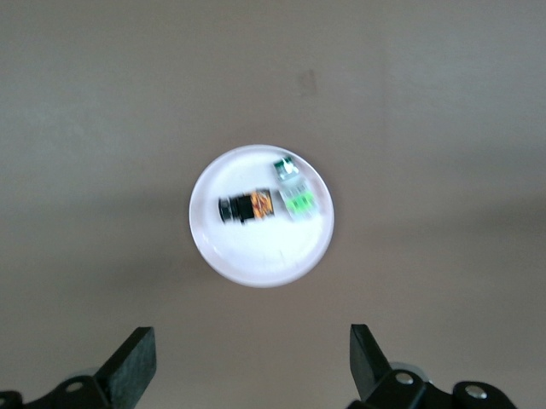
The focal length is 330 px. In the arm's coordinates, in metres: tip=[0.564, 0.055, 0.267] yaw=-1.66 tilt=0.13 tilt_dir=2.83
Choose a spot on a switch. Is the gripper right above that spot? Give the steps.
Switch: at (248, 207)
Going straight down, the gripper lands at: (273, 213)
Gap right in the picture ≈ -0.030 m
Gap up in the picture ≈ 0.011 m
Picture right, in the arm's axes = (cos(yaw), sin(yaw)) = (cos(-1.66), sin(-1.66)) = (-0.089, -0.996)
Picture up, in the arm's axes = (-sin(yaw), cos(yaw)) = (0.996, -0.089)
Move = gap right × picture right + gap up × picture up = -0.030 × (-0.089, -0.996) + 0.011 × (0.996, -0.089) = (0.014, 0.029) m
Goal = tip + move = (0.564, 0.055) + (0.014, 0.029) = (0.578, 0.084) m
Length of the move = √(0.014² + 0.029²) = 0.032 m
Lined up (within 0.02 m)? 0.032 ≥ 0.02, so no
